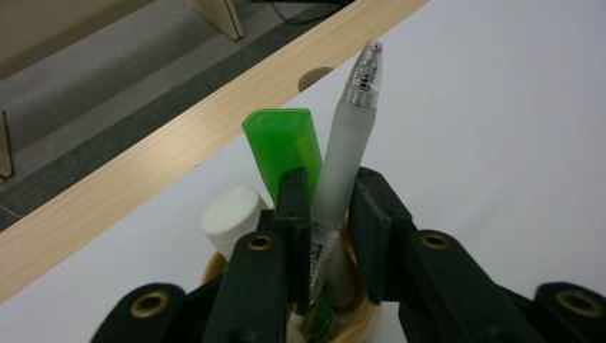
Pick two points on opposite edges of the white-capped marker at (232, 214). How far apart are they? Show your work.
Actual size ≈ 2.5 cm
Edge pixels: (211, 241), (253, 190)
Size in pixels = √((253 − 211)² + (241 − 190)²) = 66 px
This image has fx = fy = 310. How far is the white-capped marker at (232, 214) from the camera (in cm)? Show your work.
Distance from the camera = focal length × actual size ÷ size in pixels = 310 × 2.5 ÷ 66 = 11.7 cm
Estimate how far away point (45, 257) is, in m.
0.272
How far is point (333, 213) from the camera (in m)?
0.095
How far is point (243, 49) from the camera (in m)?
1.563
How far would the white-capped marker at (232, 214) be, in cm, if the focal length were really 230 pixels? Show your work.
Distance from the camera = focal length × actual size ÷ size in pixels = 230 × 2.5 ÷ 66 = 8.7 cm
